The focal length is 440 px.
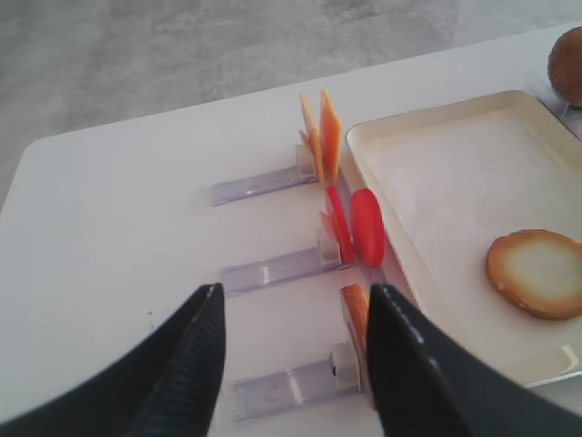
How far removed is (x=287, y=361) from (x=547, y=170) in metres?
0.369

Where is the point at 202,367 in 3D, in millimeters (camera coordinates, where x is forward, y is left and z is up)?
(95, 19, -36)

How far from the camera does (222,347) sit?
4.54 inches

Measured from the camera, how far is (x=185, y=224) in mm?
548

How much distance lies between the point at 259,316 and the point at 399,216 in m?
0.195

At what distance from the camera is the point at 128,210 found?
57.8 centimetres

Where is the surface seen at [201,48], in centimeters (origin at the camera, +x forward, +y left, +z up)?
(233.5, 47.2, 78.1)

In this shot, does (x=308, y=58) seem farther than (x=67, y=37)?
No

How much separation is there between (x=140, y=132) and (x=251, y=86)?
4.573ft

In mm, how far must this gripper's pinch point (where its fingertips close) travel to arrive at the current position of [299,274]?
359

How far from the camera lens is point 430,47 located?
1.989 m

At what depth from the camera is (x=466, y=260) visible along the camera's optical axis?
1.509ft

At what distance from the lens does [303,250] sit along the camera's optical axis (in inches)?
19.54

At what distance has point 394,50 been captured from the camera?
6.654 feet

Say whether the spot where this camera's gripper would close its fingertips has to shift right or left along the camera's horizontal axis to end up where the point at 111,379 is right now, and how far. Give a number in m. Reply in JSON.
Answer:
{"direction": "left", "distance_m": 0.030}

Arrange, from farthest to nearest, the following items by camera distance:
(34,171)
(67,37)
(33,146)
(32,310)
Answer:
(67,37)
(33,146)
(34,171)
(32,310)

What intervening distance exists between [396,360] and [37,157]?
2.379 ft

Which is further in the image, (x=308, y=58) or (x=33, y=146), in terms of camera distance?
(x=308, y=58)

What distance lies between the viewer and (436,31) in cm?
207.0

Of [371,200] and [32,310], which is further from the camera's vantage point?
[32,310]

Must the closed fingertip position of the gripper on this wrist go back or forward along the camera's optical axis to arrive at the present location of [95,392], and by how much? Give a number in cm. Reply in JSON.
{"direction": "back", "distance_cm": 5.2}

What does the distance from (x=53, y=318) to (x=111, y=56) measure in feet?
7.413

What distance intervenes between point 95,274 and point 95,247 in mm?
42

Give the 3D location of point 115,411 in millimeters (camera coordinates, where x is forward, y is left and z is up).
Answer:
(63, 25, -30)

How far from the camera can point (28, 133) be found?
207.5 centimetres

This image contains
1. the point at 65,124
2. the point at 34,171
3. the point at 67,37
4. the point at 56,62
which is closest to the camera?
the point at 34,171

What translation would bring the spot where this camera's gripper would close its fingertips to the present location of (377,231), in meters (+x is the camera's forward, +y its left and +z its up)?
(0.289, -0.078, -0.003)
